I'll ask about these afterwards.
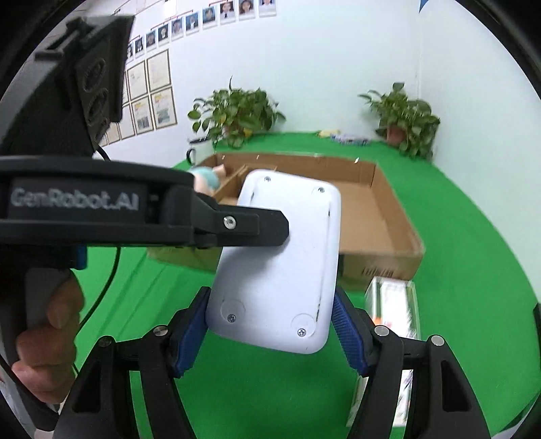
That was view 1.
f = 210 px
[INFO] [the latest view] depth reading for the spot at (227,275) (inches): 4
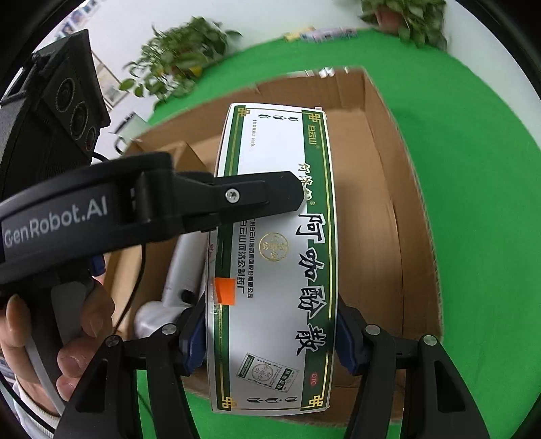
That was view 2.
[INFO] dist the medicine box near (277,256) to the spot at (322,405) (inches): 4
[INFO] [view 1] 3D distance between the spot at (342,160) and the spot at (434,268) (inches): 16
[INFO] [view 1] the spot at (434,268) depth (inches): 13
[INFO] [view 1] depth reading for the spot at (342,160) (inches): 22
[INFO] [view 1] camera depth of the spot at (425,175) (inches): 28
